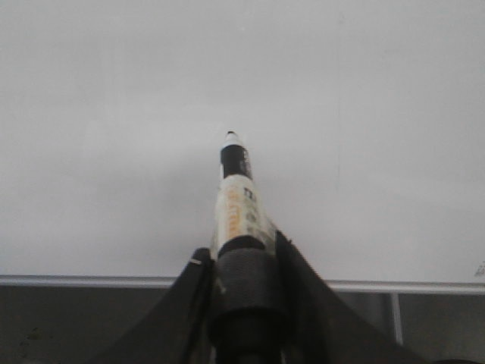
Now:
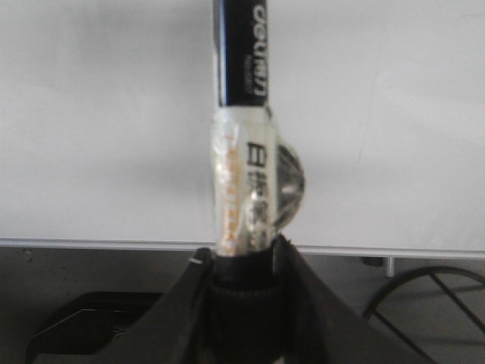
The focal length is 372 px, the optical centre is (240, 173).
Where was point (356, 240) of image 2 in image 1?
[350, 272]
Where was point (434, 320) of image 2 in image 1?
out of view
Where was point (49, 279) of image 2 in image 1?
out of view
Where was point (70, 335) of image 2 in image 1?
out of view
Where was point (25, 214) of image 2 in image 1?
[57, 248]
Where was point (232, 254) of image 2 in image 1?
moved
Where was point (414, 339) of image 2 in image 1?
out of view
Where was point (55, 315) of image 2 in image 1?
out of view
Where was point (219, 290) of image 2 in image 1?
on the gripper
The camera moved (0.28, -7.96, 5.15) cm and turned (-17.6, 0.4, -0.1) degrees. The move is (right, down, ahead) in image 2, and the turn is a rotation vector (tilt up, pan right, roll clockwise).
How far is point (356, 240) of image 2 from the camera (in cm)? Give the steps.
Match in image 1: (350, 272)
Lens distortion: small
Without the rotation = (350, 272) rotated by (17.6, -0.4, 0.1) degrees = (344, 156)
Shift in y = 156 − 240 = -84 px
Pixels from centre = 156 − 173 = -17 px
Depth = (focal length × move down − pixels from centre × move ahead) ÷ shift = (372 × (-7.96) − (-17) × 5.15) ÷ (-84) = (-2961.12 − (-87.55)) ÷ (-84) = -2873.57 ÷ (-84) = 34.2 cm
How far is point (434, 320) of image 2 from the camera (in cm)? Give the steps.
Match in image 1: out of view, so can't triangulate
Depth ≈ 95.0 cm
